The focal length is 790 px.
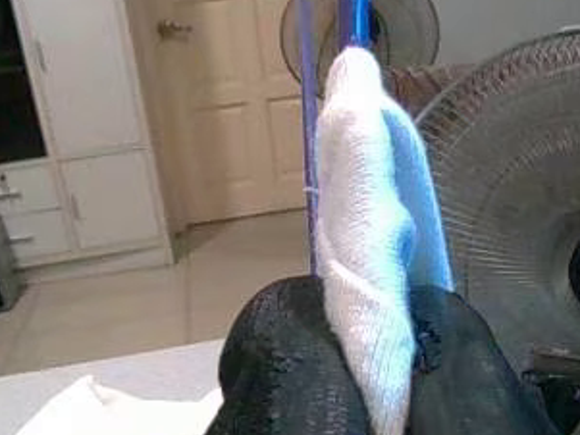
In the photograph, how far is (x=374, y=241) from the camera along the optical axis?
0.07m

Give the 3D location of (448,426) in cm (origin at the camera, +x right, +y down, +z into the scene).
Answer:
(1.3, 1.7, 6.3)

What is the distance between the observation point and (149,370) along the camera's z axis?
2.414 feet

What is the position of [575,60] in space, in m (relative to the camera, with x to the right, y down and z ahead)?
(0.280, -0.153, 0.769)

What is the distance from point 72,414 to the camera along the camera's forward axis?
23.31 inches

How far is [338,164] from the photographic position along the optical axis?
0.254 ft

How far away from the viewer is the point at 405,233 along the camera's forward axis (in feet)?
0.24

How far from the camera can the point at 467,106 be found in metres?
0.77

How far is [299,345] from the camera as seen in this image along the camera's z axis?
0.07 metres

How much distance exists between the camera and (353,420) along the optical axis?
0.208 ft

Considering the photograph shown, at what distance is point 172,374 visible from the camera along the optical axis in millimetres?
726
